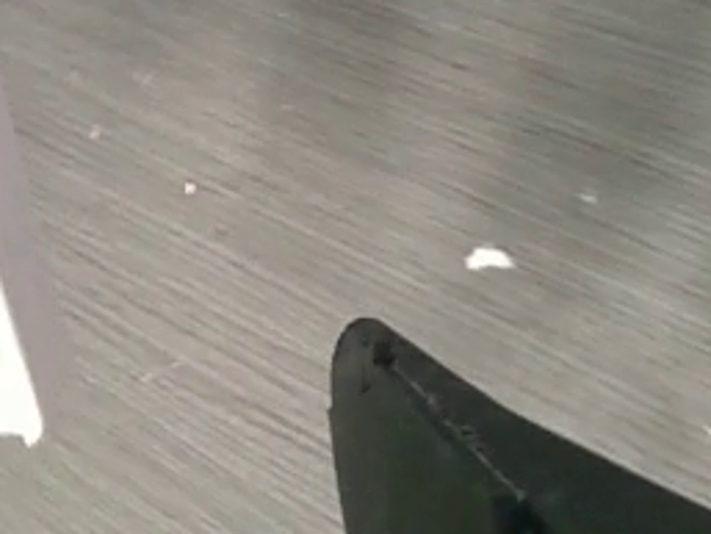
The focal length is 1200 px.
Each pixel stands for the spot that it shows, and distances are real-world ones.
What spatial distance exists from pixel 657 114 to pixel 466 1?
0.163 feet

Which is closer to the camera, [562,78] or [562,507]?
[562,507]

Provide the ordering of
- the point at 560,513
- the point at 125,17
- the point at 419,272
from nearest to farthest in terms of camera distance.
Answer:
the point at 560,513
the point at 419,272
the point at 125,17

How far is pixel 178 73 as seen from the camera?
32.1 cm

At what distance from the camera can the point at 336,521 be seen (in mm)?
322

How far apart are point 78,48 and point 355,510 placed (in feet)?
0.753

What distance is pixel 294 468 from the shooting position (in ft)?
1.065

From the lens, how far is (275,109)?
0.311 metres

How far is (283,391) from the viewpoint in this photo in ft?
1.057

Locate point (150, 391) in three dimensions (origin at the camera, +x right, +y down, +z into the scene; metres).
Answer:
(-0.059, 0.036, 0.340)

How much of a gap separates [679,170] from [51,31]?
0.568ft

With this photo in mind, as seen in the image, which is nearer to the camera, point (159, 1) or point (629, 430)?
point (629, 430)

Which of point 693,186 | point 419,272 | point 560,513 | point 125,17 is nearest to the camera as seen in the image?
point 560,513

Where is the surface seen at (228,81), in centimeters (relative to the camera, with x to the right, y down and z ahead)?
(-3.4, -4.9, 31.5)

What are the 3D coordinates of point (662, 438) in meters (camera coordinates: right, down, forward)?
(0.065, 0.037, 0.285)

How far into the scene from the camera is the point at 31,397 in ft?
0.614

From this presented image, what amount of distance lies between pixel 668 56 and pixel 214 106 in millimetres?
113

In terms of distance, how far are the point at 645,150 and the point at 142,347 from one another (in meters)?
0.145

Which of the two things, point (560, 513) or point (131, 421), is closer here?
point (560, 513)

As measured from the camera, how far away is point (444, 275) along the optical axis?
0.300 metres

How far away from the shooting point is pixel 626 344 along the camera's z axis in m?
0.285

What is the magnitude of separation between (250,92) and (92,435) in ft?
0.375

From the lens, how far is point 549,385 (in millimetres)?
294
